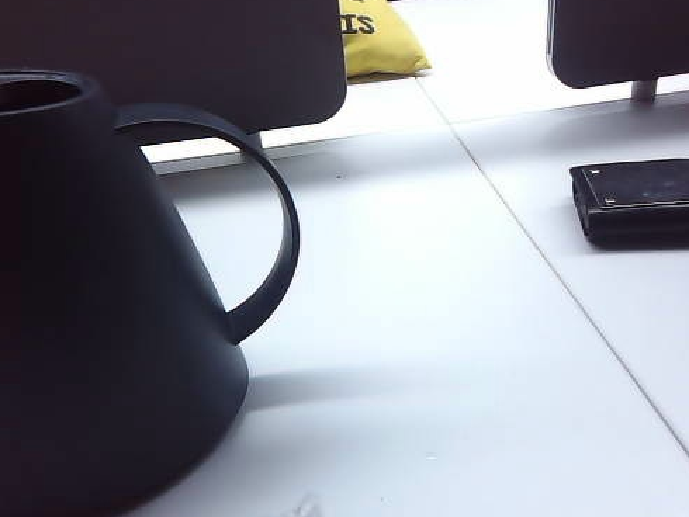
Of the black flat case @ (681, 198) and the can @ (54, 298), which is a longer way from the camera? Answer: the black flat case
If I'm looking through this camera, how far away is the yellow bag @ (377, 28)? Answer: The camera is 83.8 cm from the yellow bag @ (377, 28).
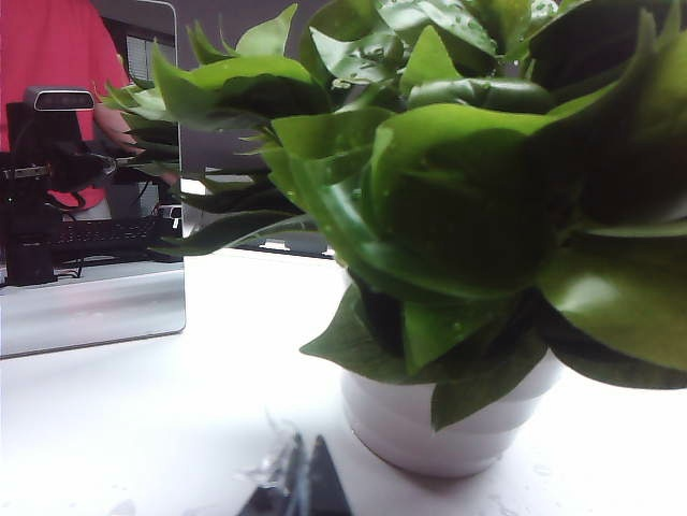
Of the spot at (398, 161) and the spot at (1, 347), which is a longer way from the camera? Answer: the spot at (1, 347)
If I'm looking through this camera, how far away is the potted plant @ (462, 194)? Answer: The camera is 13.2 cm from the potted plant @ (462, 194).
